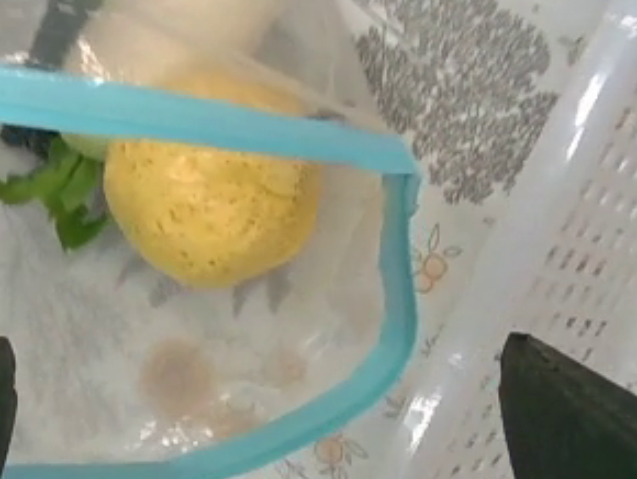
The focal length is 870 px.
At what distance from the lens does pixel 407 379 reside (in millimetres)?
353

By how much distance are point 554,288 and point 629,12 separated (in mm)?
79

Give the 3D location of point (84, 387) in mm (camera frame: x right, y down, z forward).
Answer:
(-116, 73, 419)

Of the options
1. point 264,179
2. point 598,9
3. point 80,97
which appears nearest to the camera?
point 80,97

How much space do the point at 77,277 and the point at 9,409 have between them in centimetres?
28.6

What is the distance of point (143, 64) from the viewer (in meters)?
0.28

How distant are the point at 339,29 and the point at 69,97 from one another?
217mm

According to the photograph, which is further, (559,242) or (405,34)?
(405,34)

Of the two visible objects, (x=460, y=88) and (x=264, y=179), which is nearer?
(x=264, y=179)

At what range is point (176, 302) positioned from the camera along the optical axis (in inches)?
15.67

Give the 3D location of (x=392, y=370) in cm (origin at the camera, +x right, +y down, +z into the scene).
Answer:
(2.1, 3.8, 25.1)

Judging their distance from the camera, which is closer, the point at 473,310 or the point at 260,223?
the point at 473,310

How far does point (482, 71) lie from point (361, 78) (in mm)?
50

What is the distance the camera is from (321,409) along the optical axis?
26.0 centimetres

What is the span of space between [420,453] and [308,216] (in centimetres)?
8.2

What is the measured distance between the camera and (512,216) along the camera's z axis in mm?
232

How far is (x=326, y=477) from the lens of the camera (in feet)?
1.21

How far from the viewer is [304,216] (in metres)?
0.28

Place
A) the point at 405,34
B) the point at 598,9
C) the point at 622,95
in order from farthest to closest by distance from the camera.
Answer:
the point at 405,34, the point at 598,9, the point at 622,95

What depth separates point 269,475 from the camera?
14.94 inches

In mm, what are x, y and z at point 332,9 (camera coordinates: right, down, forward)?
(6, -96, 363)

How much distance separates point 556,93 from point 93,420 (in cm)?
26.1

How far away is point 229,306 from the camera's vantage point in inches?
15.23
